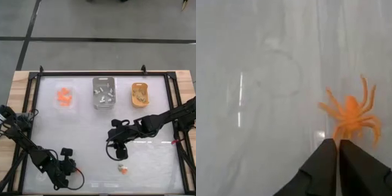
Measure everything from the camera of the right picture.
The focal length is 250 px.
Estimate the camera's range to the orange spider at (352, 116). 11.5 cm
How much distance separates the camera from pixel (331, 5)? 13.5 cm
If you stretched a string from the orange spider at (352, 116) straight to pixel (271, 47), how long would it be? 5.5 cm
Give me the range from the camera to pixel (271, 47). 12.9 cm
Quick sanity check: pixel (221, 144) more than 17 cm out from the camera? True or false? False
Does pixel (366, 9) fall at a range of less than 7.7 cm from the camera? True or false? False
